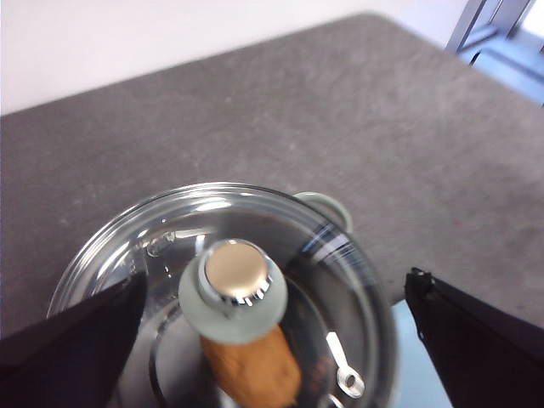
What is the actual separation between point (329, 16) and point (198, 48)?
0.36m

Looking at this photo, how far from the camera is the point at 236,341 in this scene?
241 mm

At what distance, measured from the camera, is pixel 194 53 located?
73.4 cm

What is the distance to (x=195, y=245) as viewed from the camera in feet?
1.17

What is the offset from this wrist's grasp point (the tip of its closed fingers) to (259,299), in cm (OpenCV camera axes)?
(-1.2, 3.3, 11.1)

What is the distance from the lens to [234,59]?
752 mm

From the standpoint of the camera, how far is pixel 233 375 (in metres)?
0.29

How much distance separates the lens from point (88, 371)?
0.10 m

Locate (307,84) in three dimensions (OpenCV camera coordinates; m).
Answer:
(0.055, -0.228, 0.732)

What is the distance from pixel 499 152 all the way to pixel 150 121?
58.9 centimetres

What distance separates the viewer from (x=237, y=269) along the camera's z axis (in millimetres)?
243

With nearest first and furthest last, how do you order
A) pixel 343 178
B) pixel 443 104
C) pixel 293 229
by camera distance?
pixel 293 229, pixel 343 178, pixel 443 104

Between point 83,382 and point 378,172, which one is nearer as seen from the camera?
point 83,382

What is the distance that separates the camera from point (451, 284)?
0.49m

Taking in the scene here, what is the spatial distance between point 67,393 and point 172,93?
626mm

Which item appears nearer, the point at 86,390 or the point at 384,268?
the point at 86,390

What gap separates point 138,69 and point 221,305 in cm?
56.8

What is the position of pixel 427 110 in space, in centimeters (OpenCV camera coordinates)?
(27.9, -17.6, 72.7)

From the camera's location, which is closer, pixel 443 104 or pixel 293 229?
pixel 293 229

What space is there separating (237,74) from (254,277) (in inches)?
22.21

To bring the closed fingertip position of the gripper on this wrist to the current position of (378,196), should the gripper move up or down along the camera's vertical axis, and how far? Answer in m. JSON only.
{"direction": "up", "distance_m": 0.038}

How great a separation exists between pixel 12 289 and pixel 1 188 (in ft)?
0.50

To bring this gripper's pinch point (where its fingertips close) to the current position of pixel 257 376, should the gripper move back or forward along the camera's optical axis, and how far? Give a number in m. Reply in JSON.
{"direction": "forward", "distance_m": 0.155}

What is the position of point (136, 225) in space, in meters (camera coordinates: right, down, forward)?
(-0.116, 0.017, 0.316)

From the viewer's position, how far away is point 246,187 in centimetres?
36.2

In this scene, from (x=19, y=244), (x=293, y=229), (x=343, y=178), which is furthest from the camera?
(x=343, y=178)

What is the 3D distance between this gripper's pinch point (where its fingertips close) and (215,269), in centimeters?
11.5
